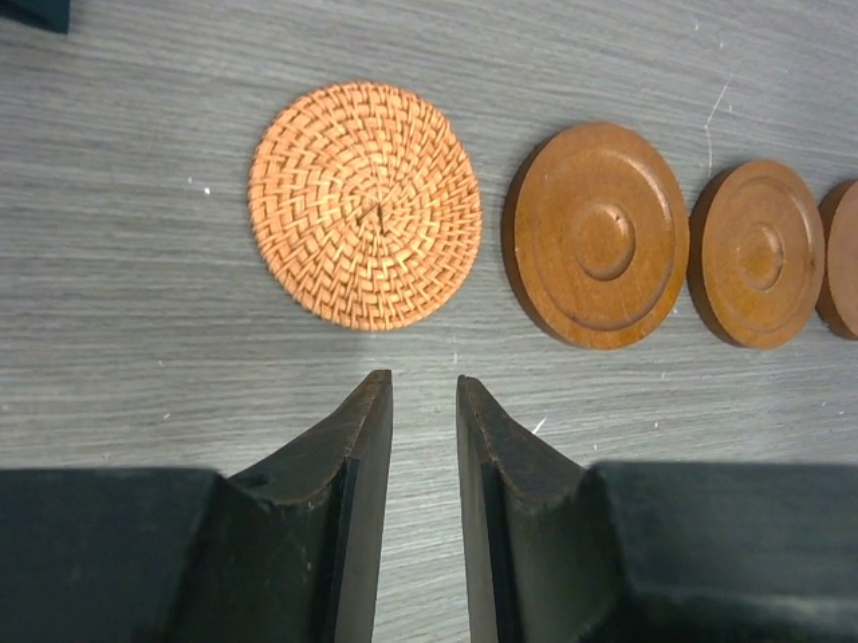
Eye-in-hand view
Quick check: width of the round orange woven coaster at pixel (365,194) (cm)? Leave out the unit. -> 9.6
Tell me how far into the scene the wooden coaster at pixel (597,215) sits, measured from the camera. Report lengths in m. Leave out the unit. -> 0.256
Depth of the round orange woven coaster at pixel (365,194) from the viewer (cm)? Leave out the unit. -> 20.7
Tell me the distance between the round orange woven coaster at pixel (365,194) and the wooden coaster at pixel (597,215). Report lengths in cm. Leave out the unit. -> 11.8
